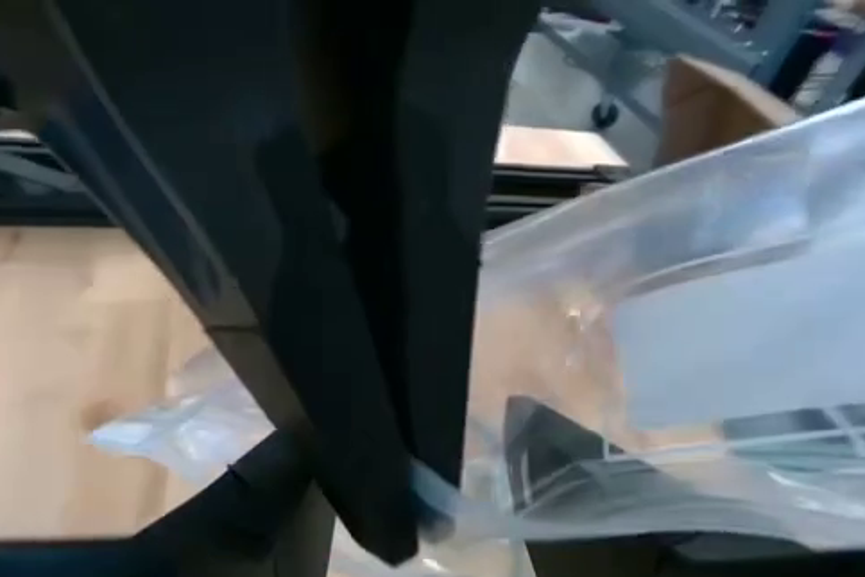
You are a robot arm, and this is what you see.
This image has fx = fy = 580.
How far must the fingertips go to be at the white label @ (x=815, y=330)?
Straight-line range from the fingertips to the white label @ (x=815, y=330): 0.060 m.

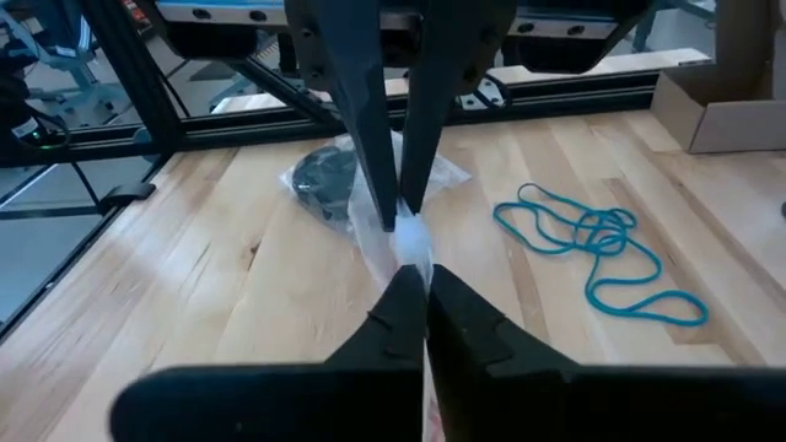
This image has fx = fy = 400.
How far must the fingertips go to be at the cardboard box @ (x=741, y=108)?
Straight-line range from the fingertips to the cardboard box @ (x=741, y=108): 0.419 m.

